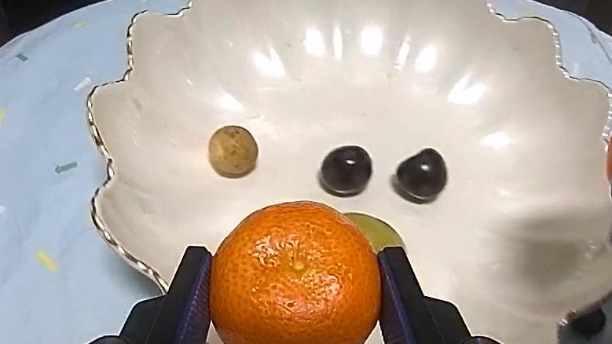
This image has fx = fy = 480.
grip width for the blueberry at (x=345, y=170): 2.7 cm.
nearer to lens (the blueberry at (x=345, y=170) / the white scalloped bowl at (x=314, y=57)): The blueberry.
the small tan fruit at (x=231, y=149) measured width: 2.7 cm.
